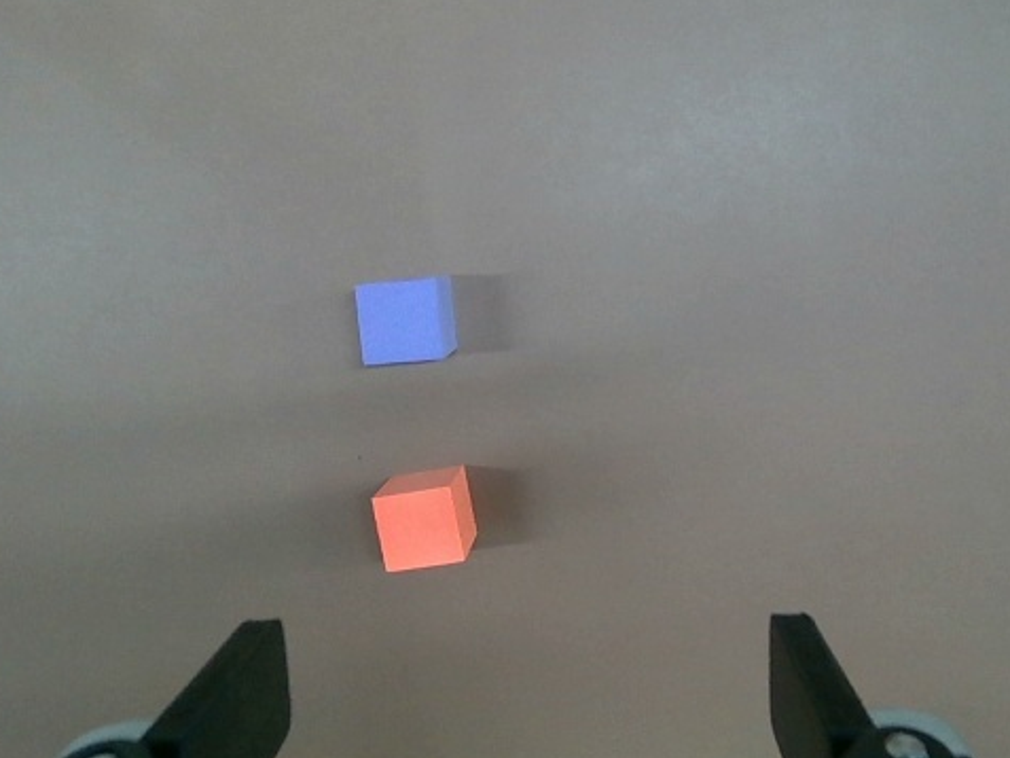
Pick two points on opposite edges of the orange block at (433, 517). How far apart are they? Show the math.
Real size ~ 7.0 cm
Edge pixels: (378, 526), (470, 512)
Size in the image = sqrt((470 - 378)**2 + (526 - 512)**2) = 93 px
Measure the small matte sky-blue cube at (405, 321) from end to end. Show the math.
Real size ~ 7.0 cm
Edge pixels: (358, 326), (453, 317)
Size in the image = sqrt((453 - 358)**2 + (326 - 317)**2) = 95 px
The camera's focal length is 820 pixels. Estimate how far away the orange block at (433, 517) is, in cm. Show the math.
Depth = focal length * real size / size in the image = 820 * 7.0 / 93 = 61.7 cm
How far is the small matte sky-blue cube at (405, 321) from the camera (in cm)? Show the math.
Depth = focal length * real size / size in the image = 820 * 7.0 / 95 = 60.4 cm
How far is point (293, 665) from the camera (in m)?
0.711
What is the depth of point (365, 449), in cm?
68.4
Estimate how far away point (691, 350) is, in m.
0.662
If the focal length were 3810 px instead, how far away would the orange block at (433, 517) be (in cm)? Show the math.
Depth = focal length * real size / size in the image = 3810 * 7.0 / 93 = 286.8 cm
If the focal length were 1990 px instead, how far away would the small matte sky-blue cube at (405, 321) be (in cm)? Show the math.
Depth = focal length * real size / size in the image = 1990 * 7.0 / 95 = 146.6 cm
